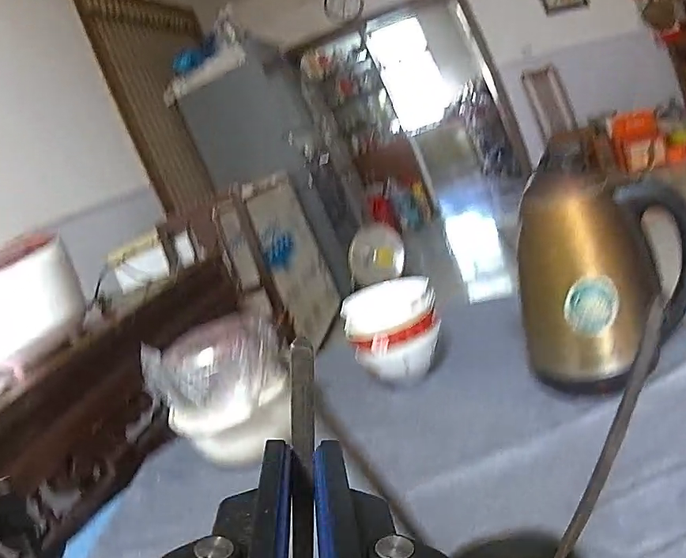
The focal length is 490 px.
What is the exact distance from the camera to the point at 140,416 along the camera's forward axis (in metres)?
0.696

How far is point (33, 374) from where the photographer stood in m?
0.587

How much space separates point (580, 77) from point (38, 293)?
4.660 metres

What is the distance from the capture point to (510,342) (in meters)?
0.617

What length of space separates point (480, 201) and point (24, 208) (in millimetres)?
3757

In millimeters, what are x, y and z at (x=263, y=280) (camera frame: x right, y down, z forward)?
(-276, 6, 1687)

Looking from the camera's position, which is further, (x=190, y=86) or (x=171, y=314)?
(x=190, y=86)

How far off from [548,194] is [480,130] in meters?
4.481

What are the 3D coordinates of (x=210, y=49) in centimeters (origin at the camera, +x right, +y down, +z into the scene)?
(-83.1, -153.4, 287.4)

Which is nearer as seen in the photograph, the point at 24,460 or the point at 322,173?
the point at 24,460

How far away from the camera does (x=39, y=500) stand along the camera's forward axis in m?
0.475

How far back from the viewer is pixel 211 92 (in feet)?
9.430

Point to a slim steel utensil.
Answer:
[303, 393]

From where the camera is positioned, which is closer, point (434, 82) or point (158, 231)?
point (158, 231)

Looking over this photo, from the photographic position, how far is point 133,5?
2.840 m

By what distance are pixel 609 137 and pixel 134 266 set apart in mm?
3902

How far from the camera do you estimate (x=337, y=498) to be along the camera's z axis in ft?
0.300

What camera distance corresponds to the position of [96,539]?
0.484 meters
